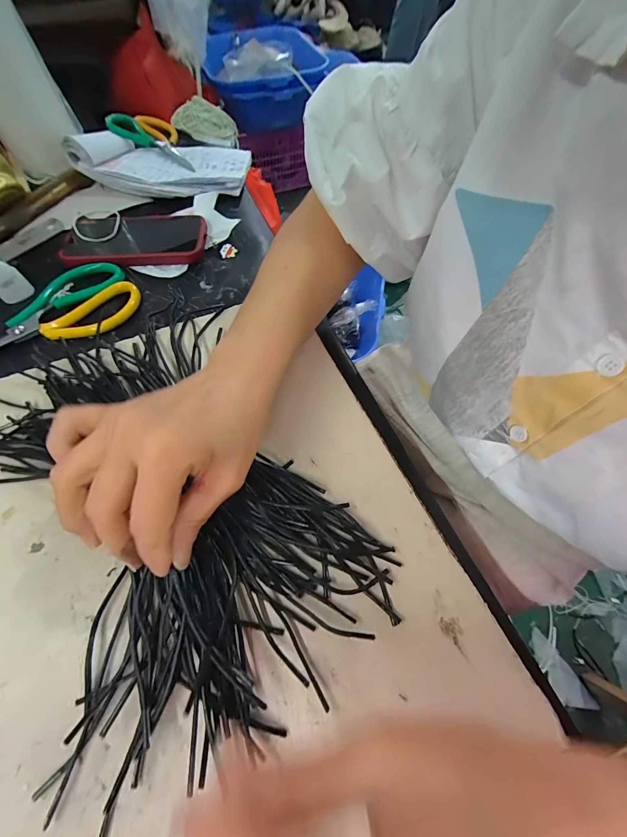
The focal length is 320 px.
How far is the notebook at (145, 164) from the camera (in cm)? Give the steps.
Opposite edges: (65, 155), (245, 181)
Actual size: about 25.8 cm
Size in the image = sqrt((245 - 65)^2 + (181 - 155)^2) = 182 px
Depth = focal length * actual size / size in the image = 320 * 25.8 / 182 = 45.4 cm
